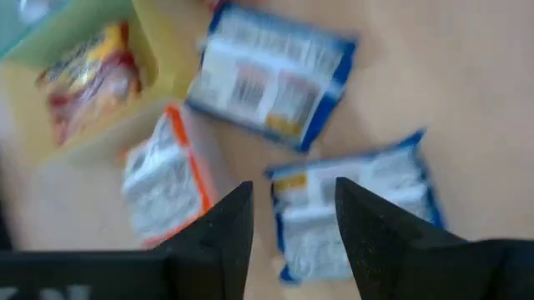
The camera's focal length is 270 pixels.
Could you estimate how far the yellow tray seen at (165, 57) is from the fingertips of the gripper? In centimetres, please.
That's about 20.7 centimetres.
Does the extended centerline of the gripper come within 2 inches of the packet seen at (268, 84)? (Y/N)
Y
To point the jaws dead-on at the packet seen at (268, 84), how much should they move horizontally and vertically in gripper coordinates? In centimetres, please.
Go 0.9 centimetres left and 2.5 centimetres up.
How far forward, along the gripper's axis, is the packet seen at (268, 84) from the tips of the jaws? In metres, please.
I'd say 0.147 metres.
